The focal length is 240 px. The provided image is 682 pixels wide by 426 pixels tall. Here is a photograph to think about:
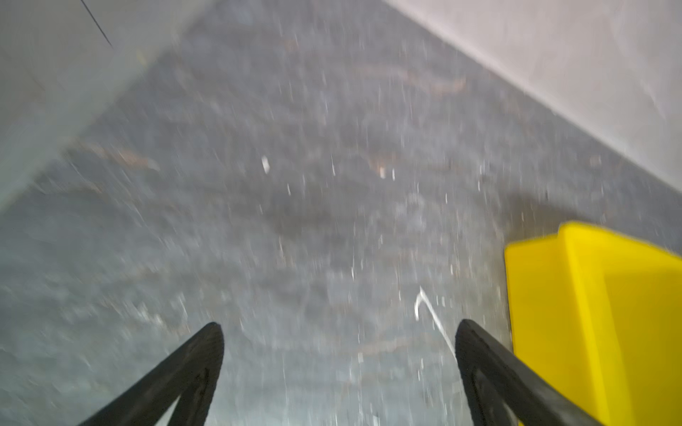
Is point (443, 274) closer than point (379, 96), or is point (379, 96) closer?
point (443, 274)

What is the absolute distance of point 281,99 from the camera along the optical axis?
27.2cm

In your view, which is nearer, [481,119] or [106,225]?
[106,225]

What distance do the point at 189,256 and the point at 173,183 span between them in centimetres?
6.5

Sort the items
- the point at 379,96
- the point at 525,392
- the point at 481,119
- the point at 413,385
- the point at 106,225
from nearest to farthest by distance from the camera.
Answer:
the point at 525,392, the point at 106,225, the point at 413,385, the point at 379,96, the point at 481,119

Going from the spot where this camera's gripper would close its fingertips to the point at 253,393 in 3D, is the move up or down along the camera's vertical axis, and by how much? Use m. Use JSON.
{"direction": "down", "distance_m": 0.086}

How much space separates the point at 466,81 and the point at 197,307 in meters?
0.443

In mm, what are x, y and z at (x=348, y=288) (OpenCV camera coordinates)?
(8, 73, 230)

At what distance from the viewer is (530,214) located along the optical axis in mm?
321

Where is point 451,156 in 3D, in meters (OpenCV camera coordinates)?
(0.146, -0.062, 0.315)

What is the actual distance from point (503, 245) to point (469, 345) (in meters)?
0.258

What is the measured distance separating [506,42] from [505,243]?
0.974ft

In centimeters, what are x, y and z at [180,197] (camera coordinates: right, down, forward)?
(-14.4, -0.8, 21.5)

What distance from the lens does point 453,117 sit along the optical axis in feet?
1.108

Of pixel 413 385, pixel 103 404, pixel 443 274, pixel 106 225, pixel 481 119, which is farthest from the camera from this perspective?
pixel 481 119

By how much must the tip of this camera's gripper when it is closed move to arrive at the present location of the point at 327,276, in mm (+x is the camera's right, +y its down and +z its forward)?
(-12, 12, 134)

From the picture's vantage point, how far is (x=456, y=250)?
0.273 metres

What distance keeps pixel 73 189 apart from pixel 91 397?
14.8cm

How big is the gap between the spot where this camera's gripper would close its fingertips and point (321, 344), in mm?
132

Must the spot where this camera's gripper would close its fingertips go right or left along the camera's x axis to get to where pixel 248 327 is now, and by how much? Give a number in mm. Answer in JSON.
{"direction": "left", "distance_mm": 76}

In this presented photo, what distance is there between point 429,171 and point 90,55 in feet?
1.264

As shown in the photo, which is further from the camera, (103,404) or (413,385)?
(413,385)

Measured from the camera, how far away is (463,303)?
256 mm

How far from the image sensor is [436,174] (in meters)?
0.298

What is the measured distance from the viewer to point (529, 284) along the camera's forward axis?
250mm

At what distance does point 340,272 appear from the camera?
23.2 cm

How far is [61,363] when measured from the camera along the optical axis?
0.539ft
